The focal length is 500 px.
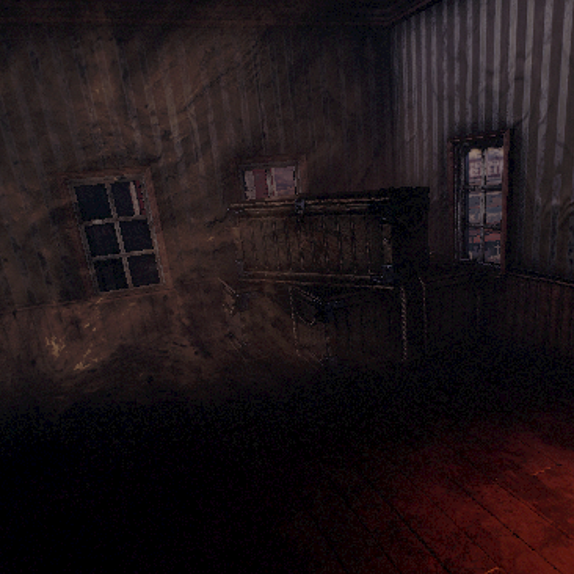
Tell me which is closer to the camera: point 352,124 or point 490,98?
point 490,98

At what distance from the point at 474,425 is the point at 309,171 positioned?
4.36 meters

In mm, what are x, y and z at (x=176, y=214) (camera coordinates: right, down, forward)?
(-1368, -879, 6666)

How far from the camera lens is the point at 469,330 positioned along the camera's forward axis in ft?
18.6

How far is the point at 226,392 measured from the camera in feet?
16.9

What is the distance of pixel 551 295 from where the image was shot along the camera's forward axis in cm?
490

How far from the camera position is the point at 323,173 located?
283 inches

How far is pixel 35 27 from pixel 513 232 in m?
5.53

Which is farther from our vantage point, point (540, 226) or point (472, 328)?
point (472, 328)

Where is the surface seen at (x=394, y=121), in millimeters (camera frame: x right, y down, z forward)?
(1555, -2298, 7356)

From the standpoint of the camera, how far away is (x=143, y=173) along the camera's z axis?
644 centimetres

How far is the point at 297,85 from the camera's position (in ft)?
22.6

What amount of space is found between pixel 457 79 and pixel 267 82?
2.34m

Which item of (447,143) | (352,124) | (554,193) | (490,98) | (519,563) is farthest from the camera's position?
(352,124)

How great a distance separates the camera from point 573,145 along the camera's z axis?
14.8 ft

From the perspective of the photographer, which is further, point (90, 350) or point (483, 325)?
point (90, 350)

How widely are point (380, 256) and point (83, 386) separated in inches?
143

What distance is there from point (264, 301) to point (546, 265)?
3.07m

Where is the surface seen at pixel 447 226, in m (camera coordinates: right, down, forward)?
(2.10, -0.75, 6.48)

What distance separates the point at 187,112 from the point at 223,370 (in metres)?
3.18

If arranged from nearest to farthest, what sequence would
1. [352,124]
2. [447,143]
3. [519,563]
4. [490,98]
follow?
[519,563], [490,98], [447,143], [352,124]

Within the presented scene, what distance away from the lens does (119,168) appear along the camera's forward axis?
6.30 m

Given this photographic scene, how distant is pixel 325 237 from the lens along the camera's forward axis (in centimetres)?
527
